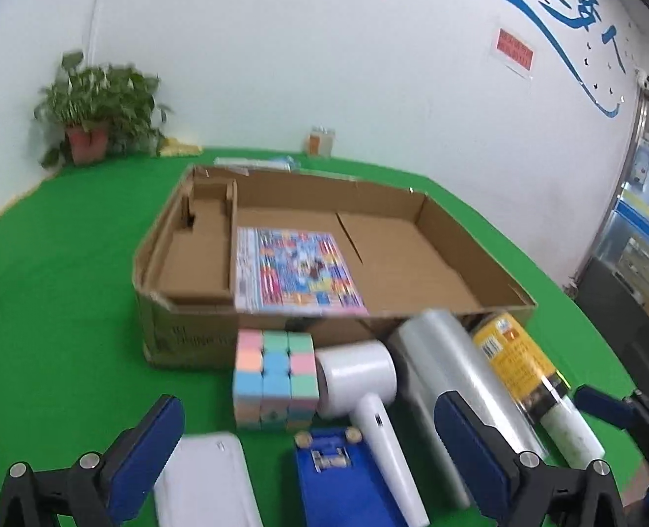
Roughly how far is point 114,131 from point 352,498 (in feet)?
3.514

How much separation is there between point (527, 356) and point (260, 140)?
3.300 feet

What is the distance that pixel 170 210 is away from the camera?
30.9 cm

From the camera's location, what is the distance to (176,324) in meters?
0.204

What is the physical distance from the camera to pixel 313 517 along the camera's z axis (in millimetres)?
128

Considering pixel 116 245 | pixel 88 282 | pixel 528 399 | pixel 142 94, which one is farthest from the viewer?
pixel 142 94

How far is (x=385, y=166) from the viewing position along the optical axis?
1145mm

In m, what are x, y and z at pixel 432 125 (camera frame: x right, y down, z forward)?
(0.437, -0.569, 1.091)

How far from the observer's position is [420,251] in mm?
500

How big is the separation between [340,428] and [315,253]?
199 mm

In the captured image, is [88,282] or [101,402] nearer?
[101,402]

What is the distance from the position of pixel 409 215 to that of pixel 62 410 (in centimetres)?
62.7

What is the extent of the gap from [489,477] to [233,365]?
0.697 ft

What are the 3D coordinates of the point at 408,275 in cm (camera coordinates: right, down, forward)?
(11.7, 1.5, 41.2)

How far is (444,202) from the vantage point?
2.909 feet

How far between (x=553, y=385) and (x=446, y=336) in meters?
0.124

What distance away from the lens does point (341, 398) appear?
19.9 cm

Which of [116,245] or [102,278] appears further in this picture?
[116,245]

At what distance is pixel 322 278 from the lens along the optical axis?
31.1 centimetres

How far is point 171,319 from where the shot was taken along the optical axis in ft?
0.660

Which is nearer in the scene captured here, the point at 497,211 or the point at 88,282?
the point at 88,282

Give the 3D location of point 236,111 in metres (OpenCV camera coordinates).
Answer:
(-0.286, -0.527, 0.916)

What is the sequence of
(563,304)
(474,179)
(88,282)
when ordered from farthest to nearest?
(474,179), (563,304), (88,282)
